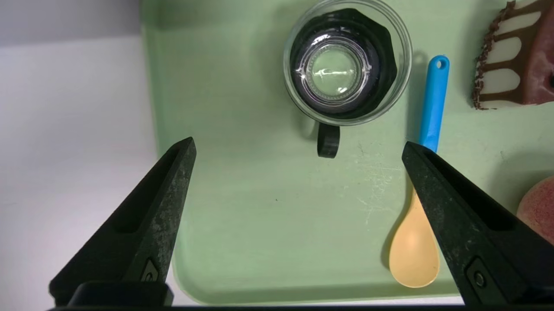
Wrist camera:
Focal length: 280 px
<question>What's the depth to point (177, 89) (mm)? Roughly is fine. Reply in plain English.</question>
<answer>I'd say 218 mm.</answer>
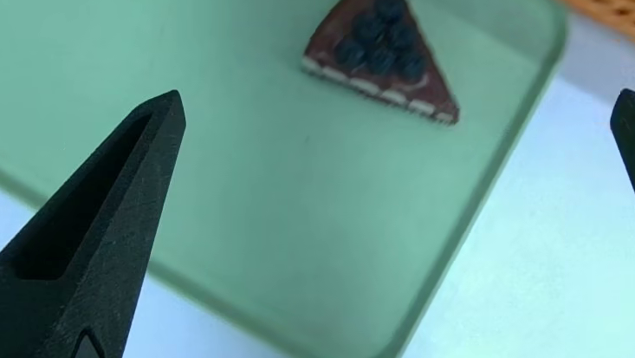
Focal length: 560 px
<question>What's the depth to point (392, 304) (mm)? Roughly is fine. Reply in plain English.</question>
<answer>I'd say 344 mm.</answer>
